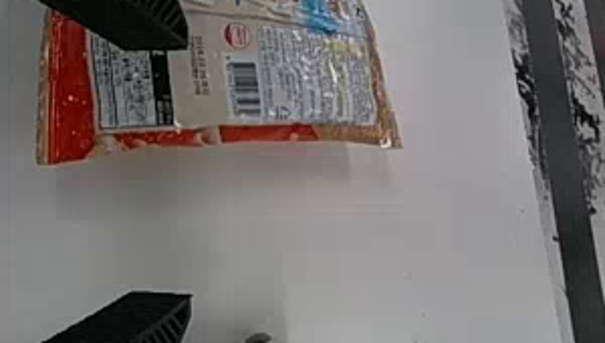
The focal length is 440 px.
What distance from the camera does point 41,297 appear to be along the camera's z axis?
0.763 feet

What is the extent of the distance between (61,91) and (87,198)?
58 millimetres

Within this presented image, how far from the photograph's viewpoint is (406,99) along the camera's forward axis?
1.306 feet

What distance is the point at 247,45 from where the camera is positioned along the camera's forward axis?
0.850 feet

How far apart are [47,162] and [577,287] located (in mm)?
2131

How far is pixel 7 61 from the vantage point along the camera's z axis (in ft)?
0.81

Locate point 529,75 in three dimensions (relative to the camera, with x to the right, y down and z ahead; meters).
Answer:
(1.071, -0.454, 1.951)

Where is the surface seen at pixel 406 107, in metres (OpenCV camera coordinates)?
(0.096, -0.059, 0.396)

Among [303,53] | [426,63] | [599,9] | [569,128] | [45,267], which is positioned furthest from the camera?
[599,9]

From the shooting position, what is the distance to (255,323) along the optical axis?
0.931ft

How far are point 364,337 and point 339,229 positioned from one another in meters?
0.08

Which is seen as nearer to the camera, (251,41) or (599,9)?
(251,41)

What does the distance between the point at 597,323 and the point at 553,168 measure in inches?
28.71

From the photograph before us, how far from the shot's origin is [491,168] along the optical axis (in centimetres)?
44.2

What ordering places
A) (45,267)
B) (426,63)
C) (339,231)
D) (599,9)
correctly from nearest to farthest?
1. (45,267)
2. (339,231)
3. (426,63)
4. (599,9)

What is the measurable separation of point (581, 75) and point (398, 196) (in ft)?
8.01

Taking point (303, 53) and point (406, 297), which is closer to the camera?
point (303, 53)

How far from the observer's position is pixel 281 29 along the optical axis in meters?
0.27

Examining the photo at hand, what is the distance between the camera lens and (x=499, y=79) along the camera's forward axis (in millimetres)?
482

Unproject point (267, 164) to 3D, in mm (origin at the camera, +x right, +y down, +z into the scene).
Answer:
(-24, -5, 312)

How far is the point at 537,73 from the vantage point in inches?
78.42

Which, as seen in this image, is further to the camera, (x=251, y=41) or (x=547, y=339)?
(x=547, y=339)

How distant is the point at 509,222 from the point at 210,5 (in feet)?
1.17
